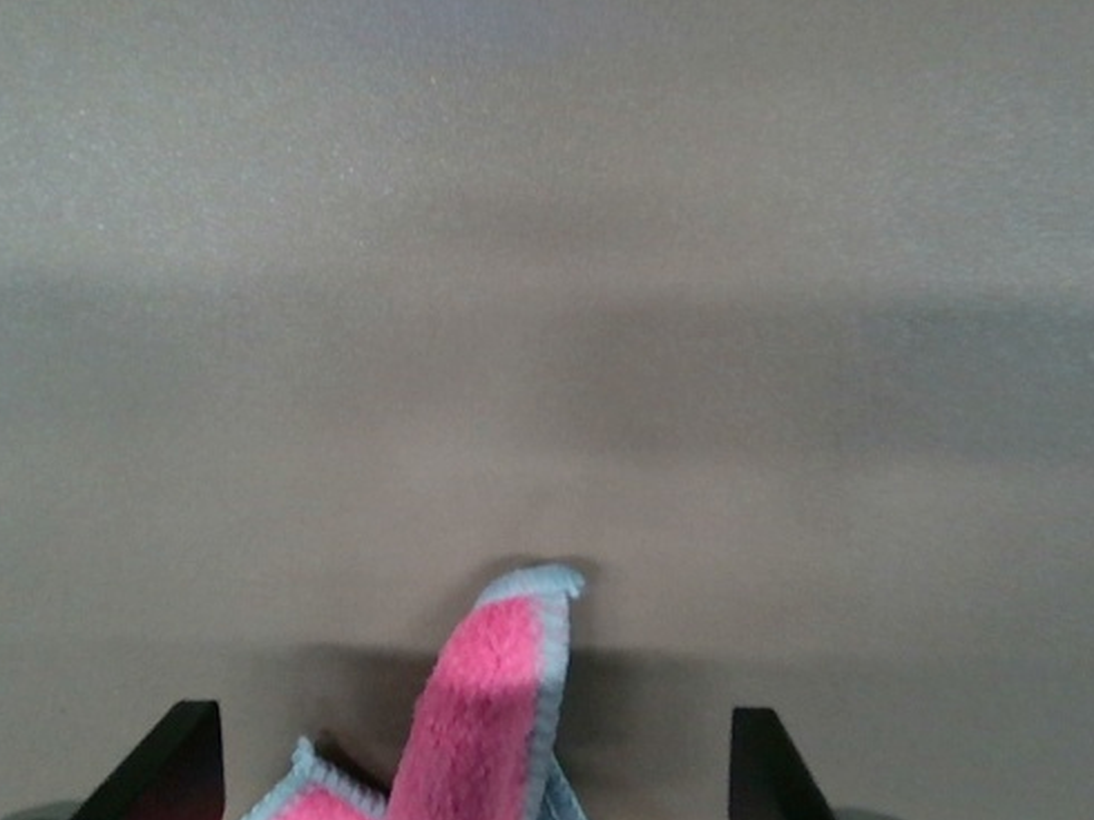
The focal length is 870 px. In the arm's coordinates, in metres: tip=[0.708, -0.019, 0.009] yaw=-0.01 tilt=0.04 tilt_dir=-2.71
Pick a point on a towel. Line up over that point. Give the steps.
Towel: pixel (465, 769)
Spot straight below the gripper: (484, 727)
Error right in the image ~ -0.003 m
Error up in the image ~ -0.002 m
Image right, in the arm's axes = (cos(yaw), sin(yaw)) = (cos(-0.01), sin(-0.01)) = (1.000, -0.010)
Image up, in the arm's axes = (-sin(yaw), cos(yaw)) = (0.010, 1.000)
Move = error right * image right + error up * image up = -0.003 * (1.000, -0.010) + (-0.002) * (0.010, 1.000) = (-0.003, -0.002) m
Target = tip + move = (0.708, -0.019) + (-0.003, -0.002) = (0.705, -0.021) m
Distance to move = sqrt((-0.003)**2 + (-0.002)**2) = 0.004 m
Lined up before moving (within 0.02 m)? 0.004 < 0.02, so yes
